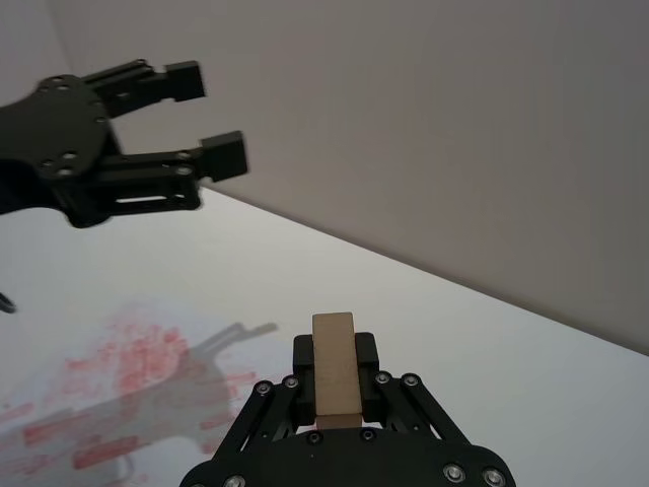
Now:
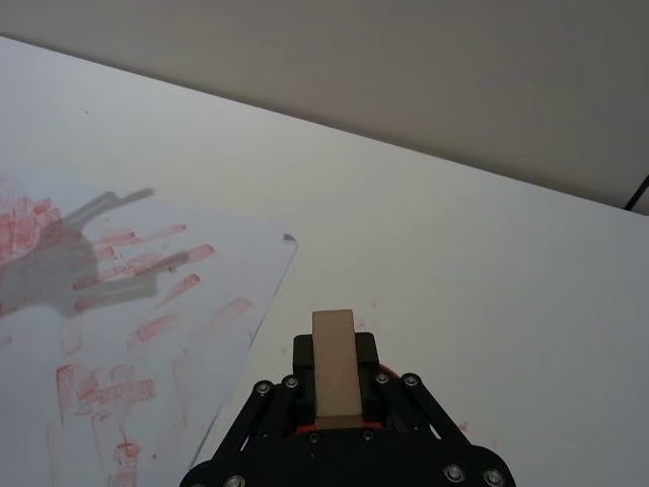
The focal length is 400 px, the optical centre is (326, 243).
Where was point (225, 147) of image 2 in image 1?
[333, 290]
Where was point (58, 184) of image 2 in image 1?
[185, 314]
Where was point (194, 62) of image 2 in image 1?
[302, 204]
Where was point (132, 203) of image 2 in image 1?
[251, 340]
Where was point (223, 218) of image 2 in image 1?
hidden
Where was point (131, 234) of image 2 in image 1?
[252, 374]
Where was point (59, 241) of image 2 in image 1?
[186, 374]
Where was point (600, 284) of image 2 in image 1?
out of view
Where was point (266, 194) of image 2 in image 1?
hidden
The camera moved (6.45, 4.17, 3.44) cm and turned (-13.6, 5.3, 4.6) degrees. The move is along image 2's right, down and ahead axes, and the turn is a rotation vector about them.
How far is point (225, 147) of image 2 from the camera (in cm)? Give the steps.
Match in image 1: (333, 290)
Lens distortion: small
With the camera's turn undone = (333, 290) rotated by (13.6, -5.3, -4.6) degrees = (296, 195)
Disparity in x = 296 - 225 = 71 px
Pixels from centre = 296 - 326 = -30 px
Depth = (focal length * move right - pixels from centre * move ahead) / disparity = (400 * 6.45 - (-30) * 3.44) / 71 = (2580 - (-103.2)) / 71 = 2683.2 / 71 = 37.8 cm
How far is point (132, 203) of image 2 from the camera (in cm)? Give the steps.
Match in image 1: (251, 340)
Lens distortion: small
With the camera's turn undone = (251, 340) rotated by (13.6, -5.3, -4.6) degrees = (219, 251)
Disparity in x = 219 - 132 = 87 px
Pixels from centre = 219 - 326 = -107 px
Depth = (focal length * move right - pixels from centre * move ahead) / disparity = (400 * 6.45 - (-107) * 3.44) / 87 = (2580 - (-368.08)) / 87 = 2948.08 / 87 = 33.9 cm
